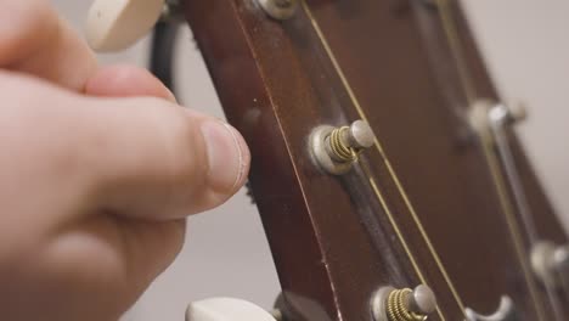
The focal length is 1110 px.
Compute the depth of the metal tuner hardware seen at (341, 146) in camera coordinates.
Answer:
24.3 centimeters.
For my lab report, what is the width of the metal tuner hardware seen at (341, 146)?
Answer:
1.0 centimeters.
